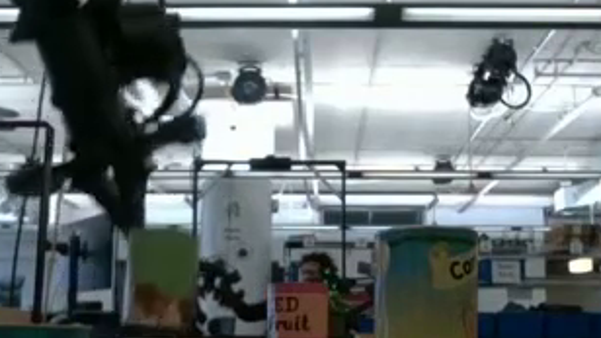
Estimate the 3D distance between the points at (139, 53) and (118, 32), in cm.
2.7
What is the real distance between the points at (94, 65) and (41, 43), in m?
0.048
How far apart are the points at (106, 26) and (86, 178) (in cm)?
14.9
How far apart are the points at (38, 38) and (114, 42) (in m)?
0.066
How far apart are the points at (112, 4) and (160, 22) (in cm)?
5.1
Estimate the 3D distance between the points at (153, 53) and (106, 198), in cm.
14.9
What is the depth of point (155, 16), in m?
0.615
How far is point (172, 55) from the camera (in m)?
0.620
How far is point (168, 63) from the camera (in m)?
0.623
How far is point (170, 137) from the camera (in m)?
0.552
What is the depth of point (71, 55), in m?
0.553
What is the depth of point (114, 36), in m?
0.588
